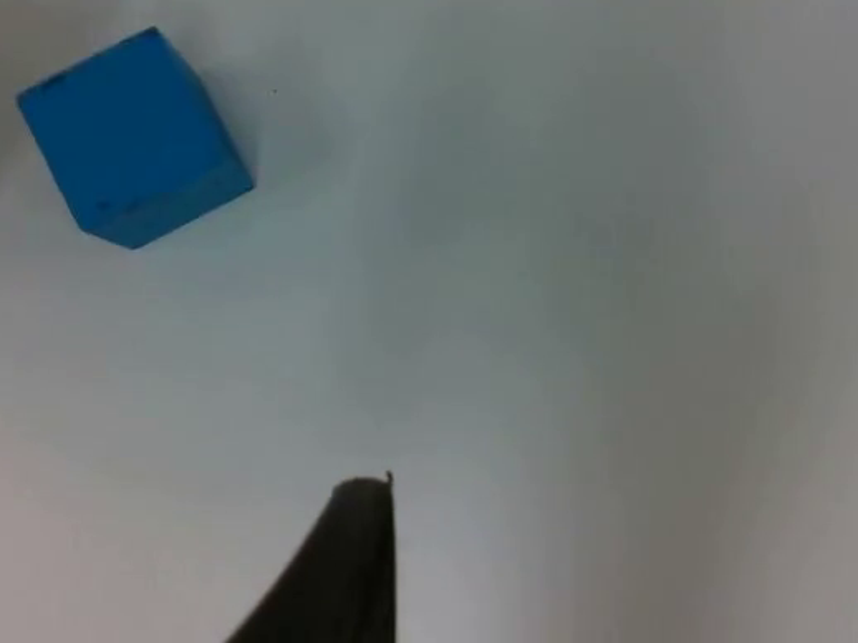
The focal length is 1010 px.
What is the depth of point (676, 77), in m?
0.36
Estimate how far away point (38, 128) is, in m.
0.32
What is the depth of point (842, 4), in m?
0.36
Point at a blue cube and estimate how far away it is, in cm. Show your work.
Pixel: (136, 146)
Endpoints: (90, 58), (177, 226)
Span in pixels = √((177 − 90)² + (226 − 58)²) = 189 px
Real span ≈ 6.1 cm
Distance from the camera = focal length × real span / span in pixels = 1010 × 6.1 / 189 = 32.6 cm
